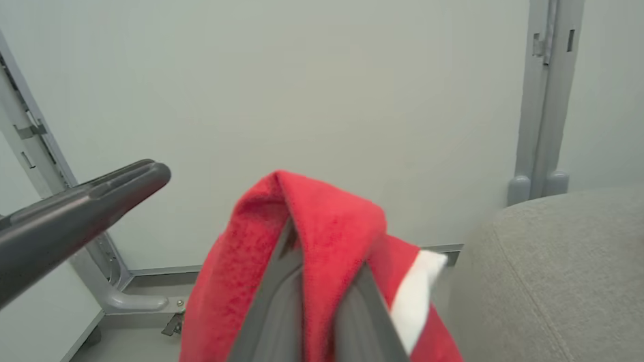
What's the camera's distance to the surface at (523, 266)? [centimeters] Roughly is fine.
Approx. 34 centimetres

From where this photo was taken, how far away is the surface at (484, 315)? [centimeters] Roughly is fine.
Approx. 35 centimetres

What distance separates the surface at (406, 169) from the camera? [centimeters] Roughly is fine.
Approx. 67 centimetres

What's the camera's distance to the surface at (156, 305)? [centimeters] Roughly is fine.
Approx. 72 centimetres

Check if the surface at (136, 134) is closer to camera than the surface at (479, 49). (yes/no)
No

